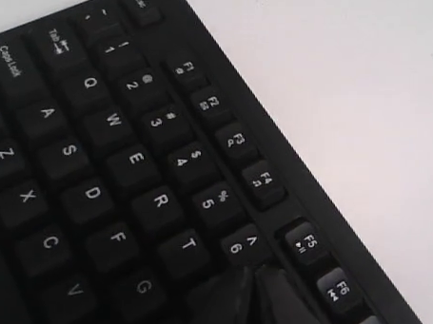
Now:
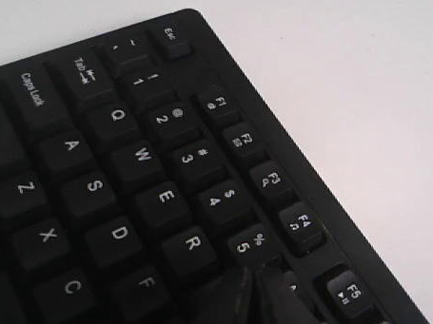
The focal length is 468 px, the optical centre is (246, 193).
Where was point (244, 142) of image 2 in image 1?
[210, 104]
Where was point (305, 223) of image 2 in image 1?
[267, 179]
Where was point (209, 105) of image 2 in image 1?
[178, 70]
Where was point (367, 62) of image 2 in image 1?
[342, 21]
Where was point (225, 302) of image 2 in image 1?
on the gripper
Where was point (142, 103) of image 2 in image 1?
[112, 69]
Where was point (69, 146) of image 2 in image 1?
[45, 114]
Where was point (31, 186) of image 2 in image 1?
[11, 152]
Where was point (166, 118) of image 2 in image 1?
[136, 84]
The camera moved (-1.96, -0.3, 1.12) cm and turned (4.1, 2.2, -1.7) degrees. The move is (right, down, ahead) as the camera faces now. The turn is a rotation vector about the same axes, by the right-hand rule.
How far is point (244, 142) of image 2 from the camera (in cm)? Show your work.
Same point in image 1: (210, 104)
Lens distortion: small
With the camera's turn undone = (210, 104) rotated by (-4.1, -2.2, 1.7) degrees = (195, 137)
Shift in x = 195 - 244 = -49 px
Pixels from centre = 195 - 246 = -51 px
Depth = (focal length × move right - pixels from centre × move ahead) / shift = (468 × (-1.96) - (-51) × 1.12) / (-49) = (-917.28 - (-57.12)) / (-49) = -860.16 / (-49) = 17.6 cm
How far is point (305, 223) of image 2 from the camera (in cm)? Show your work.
Same point in image 1: (267, 179)
Lens distortion: small
With the camera's turn undone = (267, 179) rotated by (-4.1, -2.2, 1.7) degrees = (249, 213)
Shift in x = 249 - 305 = -56 px
Pixels from centre = 249 - 246 = 3 px
Depth = (focal length × move right - pixels from centre × move ahead) / shift = (468 × (-1.96) - 3 × 1.12) / (-56) = (-917.28 - 3.36) / (-56) = -920.64 / (-56) = 16.4 cm
